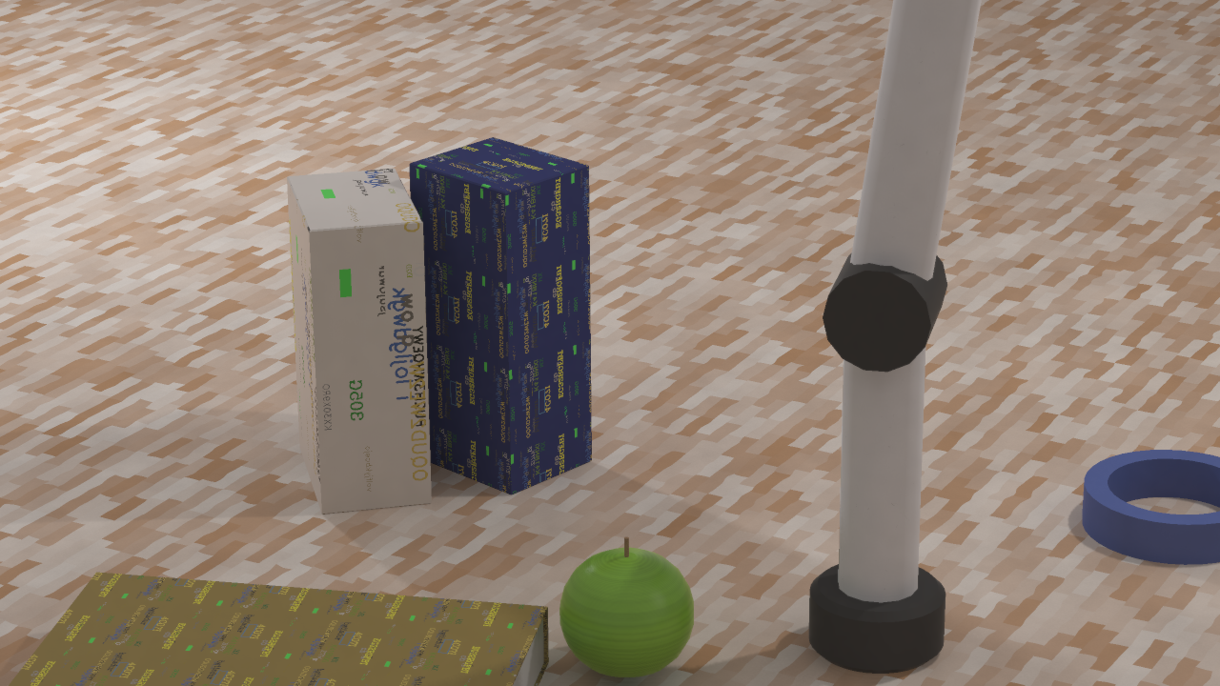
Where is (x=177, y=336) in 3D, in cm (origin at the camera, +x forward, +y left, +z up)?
(198.0, 28.2, 0.4)

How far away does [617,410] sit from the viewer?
186.0 centimetres

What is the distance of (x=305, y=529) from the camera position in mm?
1702

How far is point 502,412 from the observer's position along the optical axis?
1727 millimetres

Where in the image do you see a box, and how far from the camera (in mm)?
[506, 312], 1701 mm

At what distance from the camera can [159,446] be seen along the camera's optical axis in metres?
1.81

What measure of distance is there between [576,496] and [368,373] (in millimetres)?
143

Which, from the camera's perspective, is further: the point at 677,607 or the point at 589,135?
the point at 589,135

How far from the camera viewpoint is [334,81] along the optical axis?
252.0 cm

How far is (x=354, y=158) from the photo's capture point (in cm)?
232.7

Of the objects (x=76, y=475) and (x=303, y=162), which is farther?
(x=303, y=162)

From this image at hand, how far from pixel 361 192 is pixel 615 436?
0.746 ft

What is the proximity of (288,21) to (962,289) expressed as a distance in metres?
0.87

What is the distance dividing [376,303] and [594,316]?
349 millimetres

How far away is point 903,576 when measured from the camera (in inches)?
60.32

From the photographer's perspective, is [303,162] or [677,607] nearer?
[677,607]

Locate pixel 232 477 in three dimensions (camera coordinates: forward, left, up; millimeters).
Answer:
(1769, 220, -79)

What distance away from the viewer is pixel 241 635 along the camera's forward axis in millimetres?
1511
